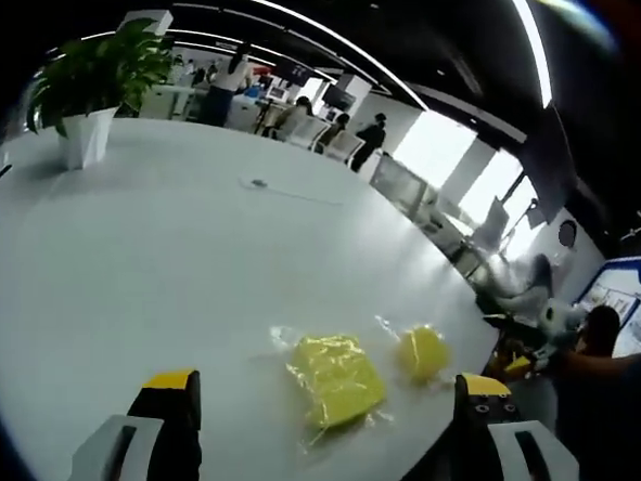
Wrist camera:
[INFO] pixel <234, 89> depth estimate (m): 2.1
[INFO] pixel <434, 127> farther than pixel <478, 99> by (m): 1.7
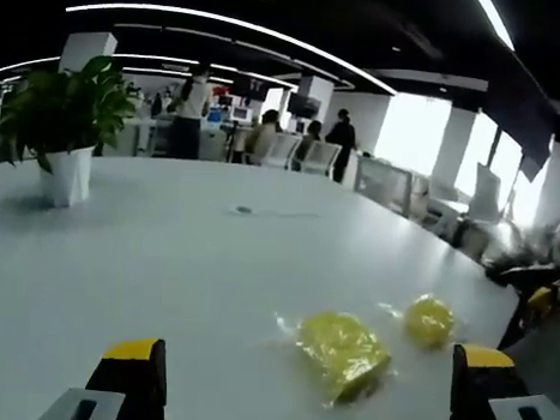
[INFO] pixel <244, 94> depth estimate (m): 3.2
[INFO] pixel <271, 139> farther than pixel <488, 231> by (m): 1.9
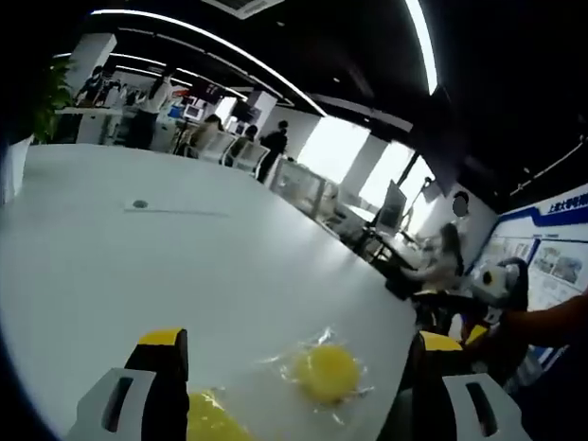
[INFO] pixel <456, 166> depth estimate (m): 0.8
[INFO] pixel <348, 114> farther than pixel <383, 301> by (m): 3.9
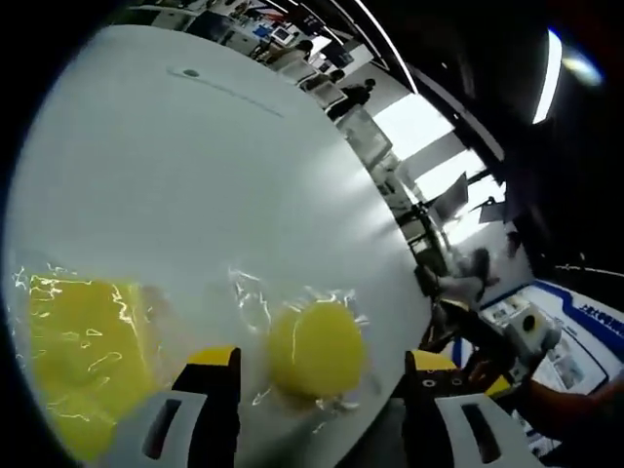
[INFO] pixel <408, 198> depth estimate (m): 1.9
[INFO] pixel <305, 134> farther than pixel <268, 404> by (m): 0.3
